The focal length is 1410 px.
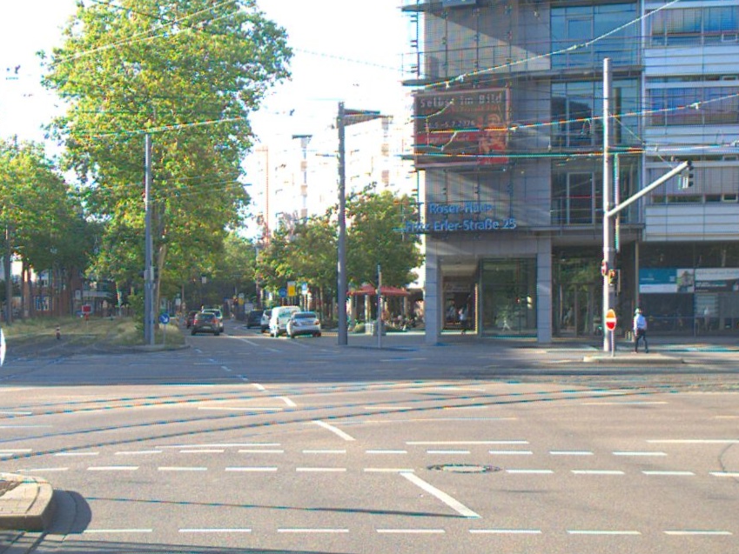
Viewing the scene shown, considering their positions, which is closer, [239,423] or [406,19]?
[239,423]

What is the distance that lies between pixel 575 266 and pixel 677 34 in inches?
482

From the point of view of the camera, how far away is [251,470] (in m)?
14.0

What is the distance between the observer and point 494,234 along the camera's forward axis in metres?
64.2

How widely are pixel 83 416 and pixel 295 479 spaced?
8673 mm

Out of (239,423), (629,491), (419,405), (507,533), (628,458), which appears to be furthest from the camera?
(419,405)

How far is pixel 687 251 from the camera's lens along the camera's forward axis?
208 feet

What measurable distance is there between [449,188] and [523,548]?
183ft

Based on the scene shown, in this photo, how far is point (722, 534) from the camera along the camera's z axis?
10215 mm

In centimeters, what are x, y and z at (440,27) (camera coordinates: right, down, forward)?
(328, -1096, 6533)

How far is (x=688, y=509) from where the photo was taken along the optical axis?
37.8 ft

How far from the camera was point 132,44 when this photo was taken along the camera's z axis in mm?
66927

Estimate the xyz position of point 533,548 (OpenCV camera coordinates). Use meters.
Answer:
(1.09, 1.73, 9.44)

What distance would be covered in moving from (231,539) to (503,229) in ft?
177

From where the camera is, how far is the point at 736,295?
6295cm

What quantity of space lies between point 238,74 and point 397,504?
5610 cm

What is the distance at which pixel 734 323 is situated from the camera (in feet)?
206

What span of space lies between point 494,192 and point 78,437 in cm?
4764

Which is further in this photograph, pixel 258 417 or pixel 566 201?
pixel 566 201

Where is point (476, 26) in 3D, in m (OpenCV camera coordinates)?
(4.86, -10.84, 64.50)

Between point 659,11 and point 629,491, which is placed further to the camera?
point 659,11

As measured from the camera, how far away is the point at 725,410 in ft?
71.6

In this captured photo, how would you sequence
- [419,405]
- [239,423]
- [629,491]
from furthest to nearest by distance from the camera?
[419,405]
[239,423]
[629,491]
